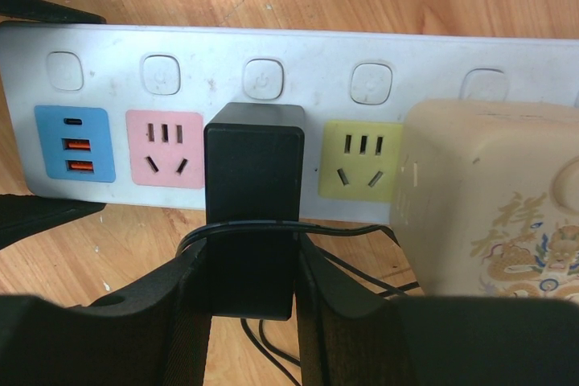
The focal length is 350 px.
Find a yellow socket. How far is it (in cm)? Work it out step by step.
Pixel: (358, 157)
Endpoints: (355, 200), (363, 122)
Size in the image = √((363 - 355)² + (200 - 122)²) = 78 px
Real size ≈ 3.4 cm
Depth = focal length × real size / size in the image = 350 × 3.4 / 78 = 15.3 cm
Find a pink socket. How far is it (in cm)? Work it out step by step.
Pixel: (165, 149)
Endpoints: (164, 112), (164, 186)
Size in the image = 186 - 112 = 74 px
Real size ≈ 3.3 cm
Depth = focal length × real size / size in the image = 350 × 3.3 / 74 = 15.6 cm
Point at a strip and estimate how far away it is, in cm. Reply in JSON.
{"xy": [430, 69], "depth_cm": 13.1}
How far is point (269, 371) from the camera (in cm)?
22.7
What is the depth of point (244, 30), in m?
0.132
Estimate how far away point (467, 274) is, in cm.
9.8
